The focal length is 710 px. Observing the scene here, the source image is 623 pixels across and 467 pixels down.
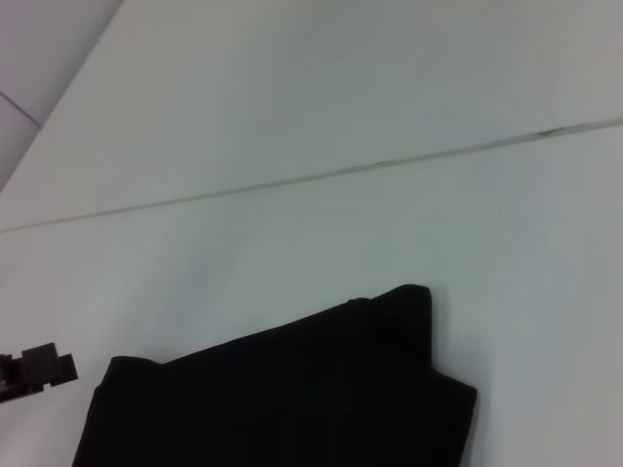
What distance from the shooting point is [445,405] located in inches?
13.04

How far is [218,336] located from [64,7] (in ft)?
2.255

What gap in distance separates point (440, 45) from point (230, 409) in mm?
297

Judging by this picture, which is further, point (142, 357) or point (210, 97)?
point (210, 97)

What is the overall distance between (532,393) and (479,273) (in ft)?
0.255

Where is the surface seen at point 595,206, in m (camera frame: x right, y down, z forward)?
(0.141, -0.013, 0.352)

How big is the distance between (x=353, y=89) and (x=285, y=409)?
270 mm

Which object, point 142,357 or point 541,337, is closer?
point 541,337

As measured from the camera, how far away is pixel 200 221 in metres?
0.567

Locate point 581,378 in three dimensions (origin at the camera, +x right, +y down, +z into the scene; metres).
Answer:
(0.115, 0.062, 0.302)

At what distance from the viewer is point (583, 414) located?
0.956 feet

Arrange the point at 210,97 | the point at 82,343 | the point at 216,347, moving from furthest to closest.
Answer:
the point at 210,97
the point at 82,343
the point at 216,347

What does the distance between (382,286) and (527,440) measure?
0.132m

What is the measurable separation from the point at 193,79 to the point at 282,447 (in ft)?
1.549

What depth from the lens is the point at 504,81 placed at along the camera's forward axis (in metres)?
0.451

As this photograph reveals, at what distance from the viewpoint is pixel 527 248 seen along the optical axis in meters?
0.361

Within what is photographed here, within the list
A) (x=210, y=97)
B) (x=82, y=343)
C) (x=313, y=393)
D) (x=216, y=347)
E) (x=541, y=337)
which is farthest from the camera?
(x=210, y=97)

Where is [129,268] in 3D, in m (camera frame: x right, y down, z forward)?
(-0.150, 0.029, 0.589)

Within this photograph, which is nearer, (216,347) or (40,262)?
(216,347)

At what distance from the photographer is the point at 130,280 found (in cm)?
57.7

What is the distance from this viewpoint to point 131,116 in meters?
0.781

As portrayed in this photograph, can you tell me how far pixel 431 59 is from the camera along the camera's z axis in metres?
0.514

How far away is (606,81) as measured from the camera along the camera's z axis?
0.400 metres
